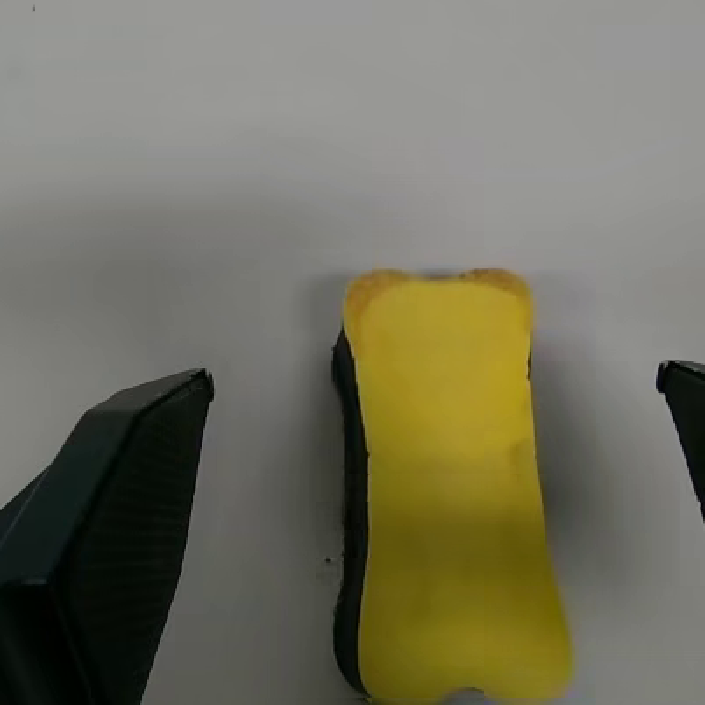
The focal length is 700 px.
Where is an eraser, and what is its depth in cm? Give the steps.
Pixel: (449, 491)
Endpoints: (451, 275), (453, 693)
Size in pixels = sqrt((453 - 451)**2 + (693 - 275)**2) = 418 px
Real size ~ 6.7 cm
Distance = focal length * real size / size in pixels = 700 * 6.7 / 418 = 11.2 cm
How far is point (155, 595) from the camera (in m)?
0.079
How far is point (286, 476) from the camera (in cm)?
12.6
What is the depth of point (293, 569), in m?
0.120
